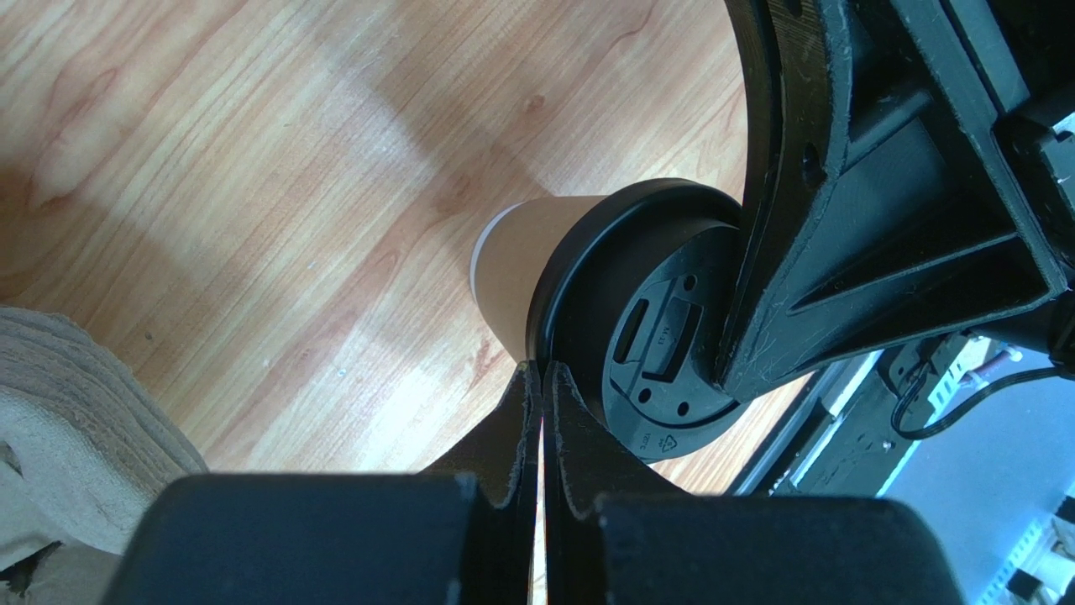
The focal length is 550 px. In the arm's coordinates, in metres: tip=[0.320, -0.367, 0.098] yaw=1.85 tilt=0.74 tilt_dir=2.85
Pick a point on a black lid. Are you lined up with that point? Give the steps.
Black lid: at (644, 328)
Going straight down, the gripper lands at: (498, 340)
Error right in the picture ≈ 0.022 m
Error up in the picture ≈ 0.016 m
Picture right, in the arm's axes = (cos(yaw), sin(yaw)) = (cos(1.85), sin(1.85)) = (-0.276, 0.961)
Picture up, in the arm's axes = (-sin(yaw), cos(yaw)) = (-0.961, -0.276)
Move = error right · picture right + error up · picture up = 0.022 · (-0.276, 0.961) + 0.016 · (-0.961, -0.276) = (-0.021, 0.017) m
New position = tip + move = (0.320, -0.367) + (-0.021, 0.017) = (0.299, -0.350) m
Length of the move = √((-0.021)² + 0.017²) = 0.027 m
Lined up (within 0.02 m)? 0.027 ≥ 0.02, so no
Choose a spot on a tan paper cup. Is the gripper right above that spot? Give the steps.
Tan paper cup: at (525, 251)
Going straight down, the gripper lands at: (498, 340)
Error right in the picture ≈ 0.009 m
Error up in the picture ≈ 0.029 m
Picture right, in the arm's axes = (cos(yaw), sin(yaw)) = (cos(1.85), sin(1.85)) = (-0.276, 0.961)
Picture up, in the arm's axes = (-sin(yaw), cos(yaw)) = (-0.961, -0.276)
Move = error right · picture right + error up · picture up = 0.009 · (-0.276, 0.961) + 0.029 · (-0.961, -0.276) = (-0.030, 0.001) m
New position = tip + move = (0.320, -0.367) + (-0.030, 0.001) = (0.290, -0.366) m
Length of the move = √((-0.030)² + 0.001²) = 0.030 m
Lined up (within 0.02 m)? 0.030 ≥ 0.02, so no
